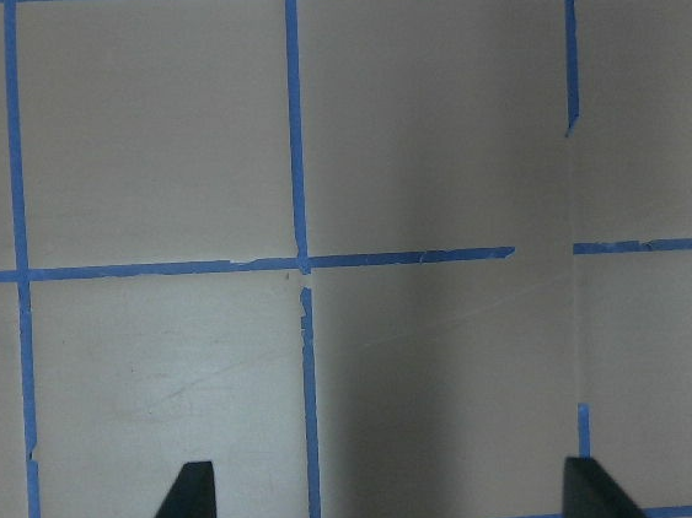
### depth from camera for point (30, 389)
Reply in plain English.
Looks like 48.3 centimetres.

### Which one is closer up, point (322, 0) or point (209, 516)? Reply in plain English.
Point (209, 516), I think.

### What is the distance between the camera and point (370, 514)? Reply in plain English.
Its depth is about 49.4 centimetres.

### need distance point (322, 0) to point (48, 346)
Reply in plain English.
~37.8 centimetres

